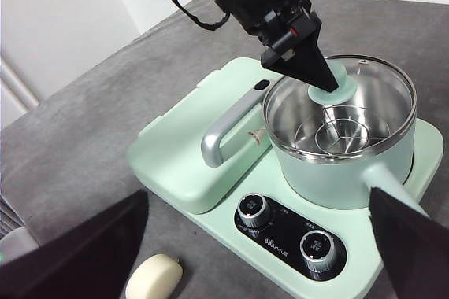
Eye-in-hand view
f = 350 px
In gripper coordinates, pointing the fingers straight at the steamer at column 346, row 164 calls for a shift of 8.1 centimeters right and 8.8 centimeters down.
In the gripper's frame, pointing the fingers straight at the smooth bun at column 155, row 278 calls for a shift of 11.4 centimeters left and 23.9 centimeters down.
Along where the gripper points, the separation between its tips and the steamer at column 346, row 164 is 18.2 centimeters.
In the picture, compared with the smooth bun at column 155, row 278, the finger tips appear higher.
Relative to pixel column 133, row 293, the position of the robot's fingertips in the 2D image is higher.
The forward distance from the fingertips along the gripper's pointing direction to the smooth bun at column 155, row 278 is 19.8 centimeters.
